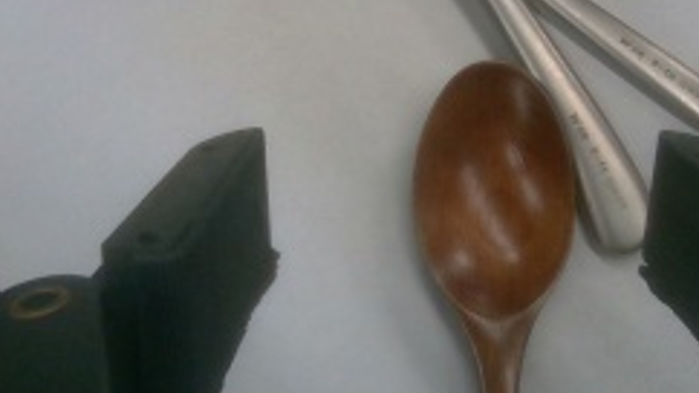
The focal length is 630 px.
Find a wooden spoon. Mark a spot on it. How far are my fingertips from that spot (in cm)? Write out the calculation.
Where the fingertips would meet: at (450, 164), depth ≈ 11.2 cm
Wooden spoon: at (492, 163), depth ≈ 15.9 cm
Forward = object depth - fingertip depth = 15.9 - 11.2 = 4.7 cm
Right of the fingertips ≈ 1.4 cm
Down from the fingertips ≈ 0.2 cm
Total distance = √(forward² + right² + down²) = √(4.7² + 1.4² + 0.2²) = 4.9 cm
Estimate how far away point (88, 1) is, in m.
0.20
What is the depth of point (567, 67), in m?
0.18
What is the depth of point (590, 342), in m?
0.16
